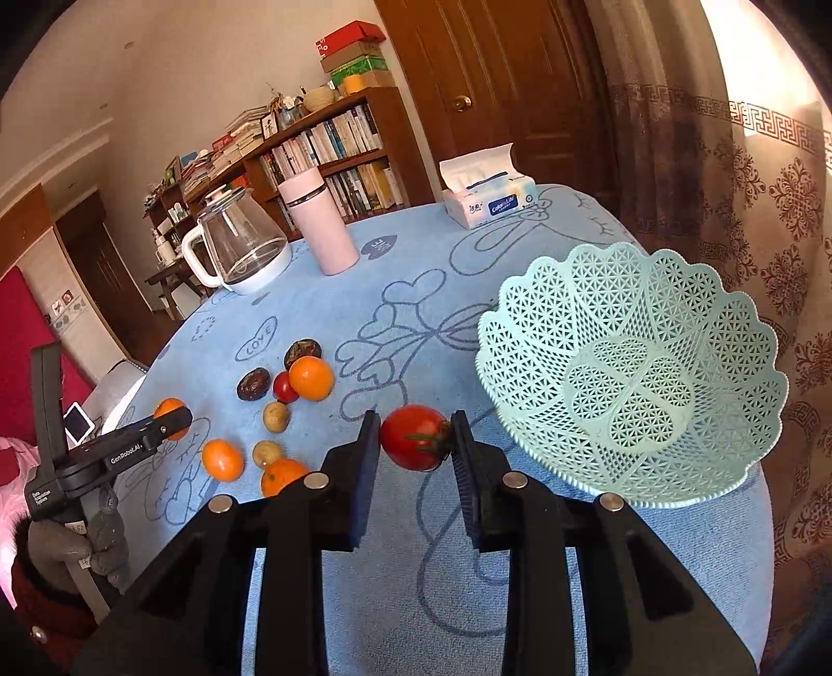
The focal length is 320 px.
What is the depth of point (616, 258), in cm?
22.1
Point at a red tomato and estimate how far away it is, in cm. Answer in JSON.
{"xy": [414, 437], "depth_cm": 11.0}
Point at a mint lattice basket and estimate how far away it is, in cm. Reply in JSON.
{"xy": [632, 375], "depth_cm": 18.8}
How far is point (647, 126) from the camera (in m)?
0.514
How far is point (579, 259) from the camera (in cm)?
23.0
